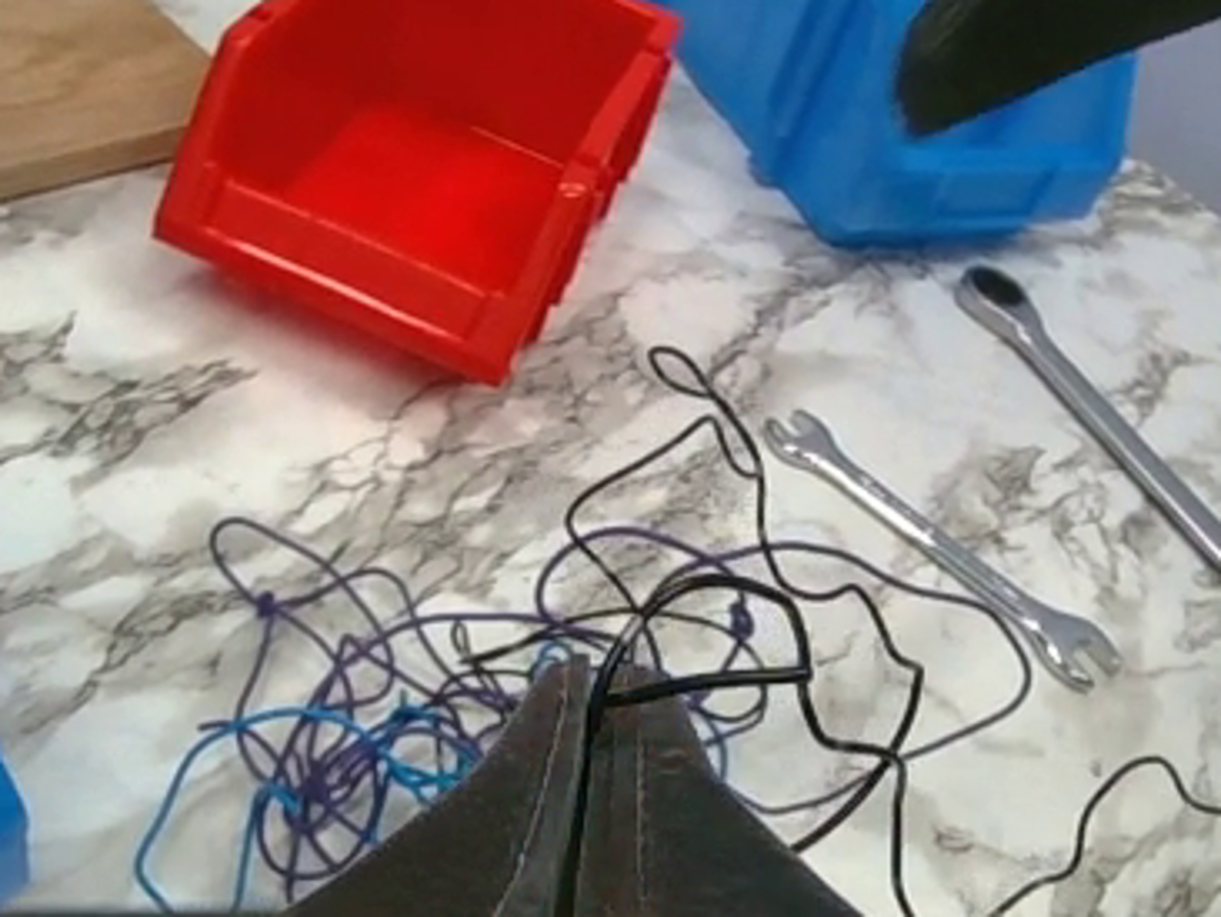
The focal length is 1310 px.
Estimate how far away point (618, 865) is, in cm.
8.8
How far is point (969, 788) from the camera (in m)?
0.403
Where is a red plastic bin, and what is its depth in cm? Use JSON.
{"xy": [415, 131], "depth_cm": 52.6}
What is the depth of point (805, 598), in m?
0.432
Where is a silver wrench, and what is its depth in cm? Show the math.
Pixel: (1069, 641)
Edge pixels: (787, 424), (1107, 676)
Span in the image = sqrt((1107 - 787)**2 + (676 - 424)**2) = 407 px
Physical span ~ 14.5 cm
Distance from the camera = focal length * physical span / span in the image = 1310 * 14.5 / 407 = 46.7 cm
